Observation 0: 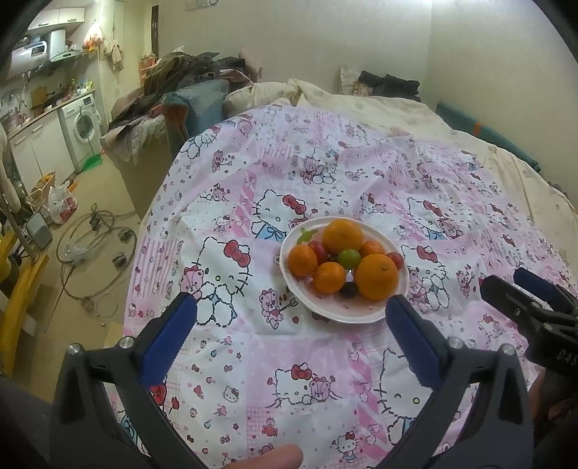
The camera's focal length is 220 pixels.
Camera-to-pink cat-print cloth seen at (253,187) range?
About 427mm

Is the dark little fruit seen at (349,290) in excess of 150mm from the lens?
Yes

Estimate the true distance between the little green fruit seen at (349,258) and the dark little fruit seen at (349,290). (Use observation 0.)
About 43mm

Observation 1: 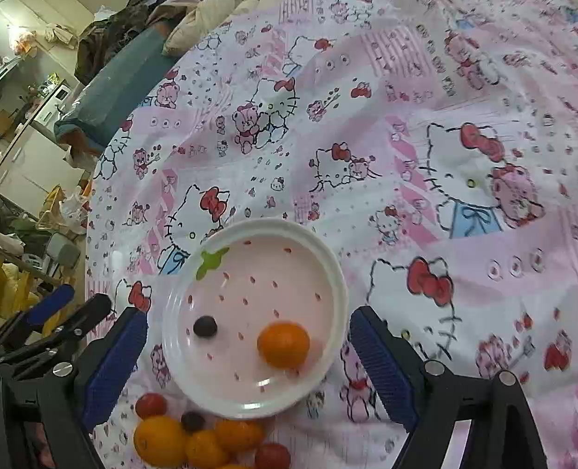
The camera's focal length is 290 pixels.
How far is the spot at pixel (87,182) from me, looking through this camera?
About 1969mm

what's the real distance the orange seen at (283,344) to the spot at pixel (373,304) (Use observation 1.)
About 81mm

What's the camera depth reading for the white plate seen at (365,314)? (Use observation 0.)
About 265mm

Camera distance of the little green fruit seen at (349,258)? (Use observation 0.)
About 298mm

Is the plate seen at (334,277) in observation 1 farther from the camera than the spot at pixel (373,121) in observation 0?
No

